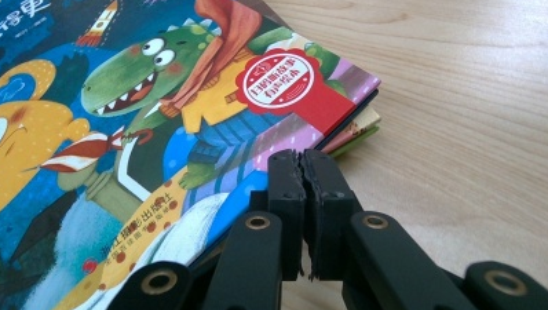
[INFO] the spot at pixel [53, 94] depth (from camera): 6.1 in
[INFO] the cover seen at [120, 130] camera range: 4.8 in
[INFO] the spot at pixel [460, 51] depth (from camera): 6.0 in
